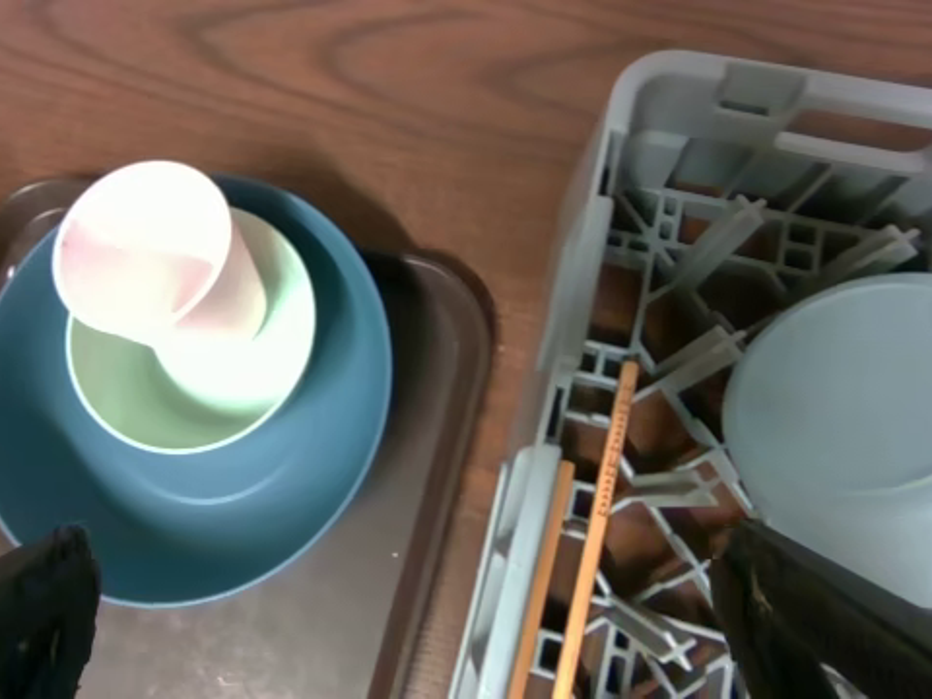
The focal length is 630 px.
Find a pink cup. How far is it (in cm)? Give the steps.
Pixel: (154, 268)
Edges: (54, 258), (246, 247)
Span in pixels = √((246 - 54)² + (258 - 247)²) = 192 px
Physical span ≈ 8.0 cm
Distance from the camera = focal length × physical span / span in pixels = 630 × 8.0 / 192 = 26.2 cm
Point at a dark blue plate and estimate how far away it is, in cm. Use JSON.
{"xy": [200, 521], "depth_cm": 31.4}
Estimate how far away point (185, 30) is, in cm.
39.7
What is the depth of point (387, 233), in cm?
34.7
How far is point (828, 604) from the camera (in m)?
0.07
